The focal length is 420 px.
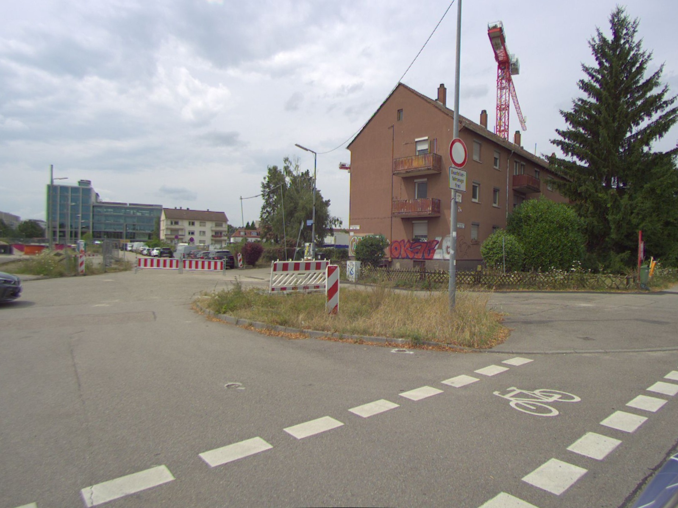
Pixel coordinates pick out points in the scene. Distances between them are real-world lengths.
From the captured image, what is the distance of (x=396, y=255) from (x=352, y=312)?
21.8 m

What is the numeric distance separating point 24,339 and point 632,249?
30263mm

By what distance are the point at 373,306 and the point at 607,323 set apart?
4857mm

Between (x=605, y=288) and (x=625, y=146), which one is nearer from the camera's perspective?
(x=605, y=288)

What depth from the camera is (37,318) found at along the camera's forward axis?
972cm

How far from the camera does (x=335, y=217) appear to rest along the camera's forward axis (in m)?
54.6

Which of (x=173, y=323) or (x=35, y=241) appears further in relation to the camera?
(x=35, y=241)

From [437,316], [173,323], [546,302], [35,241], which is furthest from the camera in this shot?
[35,241]

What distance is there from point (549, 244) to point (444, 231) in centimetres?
649

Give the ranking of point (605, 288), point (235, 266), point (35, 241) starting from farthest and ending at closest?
point (35, 241)
point (235, 266)
point (605, 288)

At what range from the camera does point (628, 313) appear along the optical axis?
9757 mm

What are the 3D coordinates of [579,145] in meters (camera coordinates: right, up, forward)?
(16.01, 6.96, 27.67)

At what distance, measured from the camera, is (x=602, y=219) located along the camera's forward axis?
28.5m

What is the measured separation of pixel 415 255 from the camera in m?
29.0

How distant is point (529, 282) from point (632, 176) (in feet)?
58.3

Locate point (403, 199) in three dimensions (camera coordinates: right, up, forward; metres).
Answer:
(4.35, 3.54, 28.32)

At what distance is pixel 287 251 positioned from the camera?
3612 cm

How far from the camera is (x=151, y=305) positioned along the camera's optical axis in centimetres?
1188

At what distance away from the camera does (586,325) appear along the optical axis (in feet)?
27.3

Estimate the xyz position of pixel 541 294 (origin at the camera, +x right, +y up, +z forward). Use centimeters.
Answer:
(695, -132, 1432)

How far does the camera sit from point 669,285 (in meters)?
18.4

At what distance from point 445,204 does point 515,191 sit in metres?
9.57

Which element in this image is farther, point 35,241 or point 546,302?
point 35,241
